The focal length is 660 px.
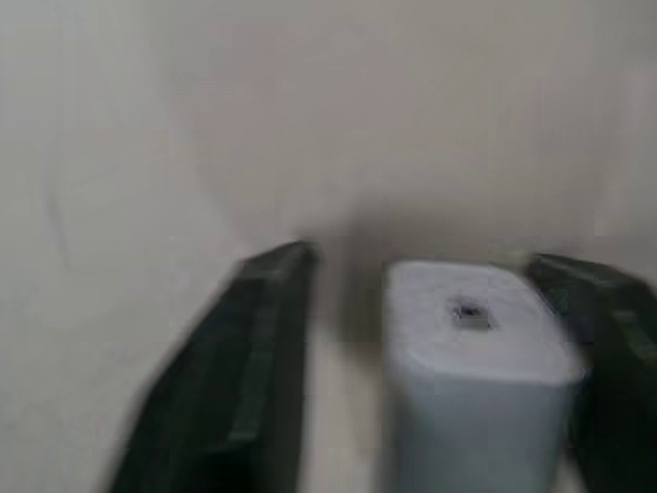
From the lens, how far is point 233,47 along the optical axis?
0.10 meters

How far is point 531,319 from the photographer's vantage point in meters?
0.08

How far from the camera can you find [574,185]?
0.331 feet

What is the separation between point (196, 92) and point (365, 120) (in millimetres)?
27

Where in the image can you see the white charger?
[480, 392]

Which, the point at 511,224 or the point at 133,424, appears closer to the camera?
the point at 133,424

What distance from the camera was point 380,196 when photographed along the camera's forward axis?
0.10m

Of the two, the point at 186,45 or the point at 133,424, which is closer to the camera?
the point at 133,424

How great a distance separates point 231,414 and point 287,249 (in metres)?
0.03

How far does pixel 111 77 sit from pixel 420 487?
0.244 ft

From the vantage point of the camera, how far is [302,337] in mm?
89

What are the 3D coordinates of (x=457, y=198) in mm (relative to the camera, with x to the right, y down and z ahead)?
(21, -8, 104)

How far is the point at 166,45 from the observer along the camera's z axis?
0.328 ft

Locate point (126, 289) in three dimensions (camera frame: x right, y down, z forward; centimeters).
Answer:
(-3.4, 0.7, 11.3)

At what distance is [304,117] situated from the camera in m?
0.10

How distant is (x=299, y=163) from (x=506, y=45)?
37mm

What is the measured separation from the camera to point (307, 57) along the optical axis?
99mm
